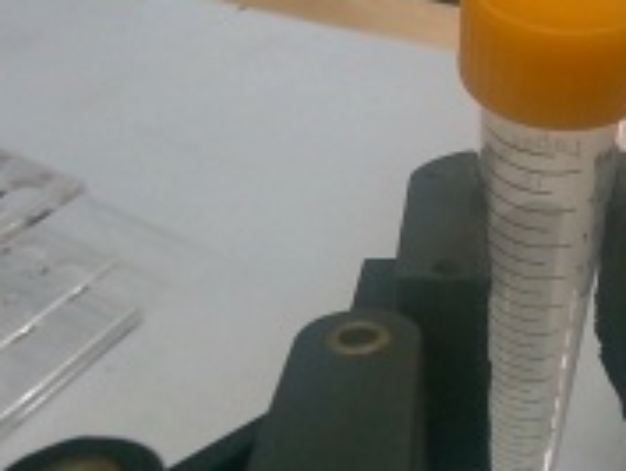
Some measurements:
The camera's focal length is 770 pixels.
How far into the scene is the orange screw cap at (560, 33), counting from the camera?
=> 0.063 m.
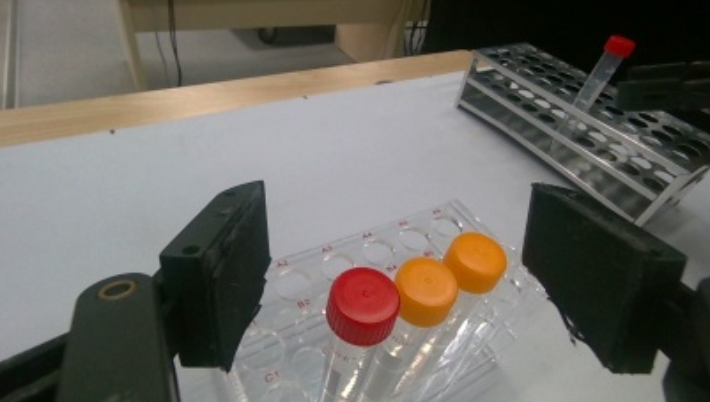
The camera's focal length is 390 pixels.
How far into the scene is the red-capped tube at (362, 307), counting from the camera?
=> 0.107 m.
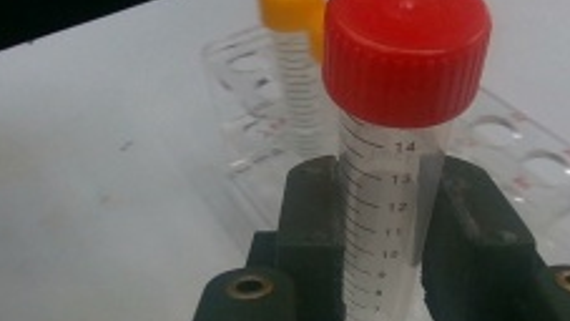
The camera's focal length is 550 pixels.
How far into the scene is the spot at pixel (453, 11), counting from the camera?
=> 0.066 m.
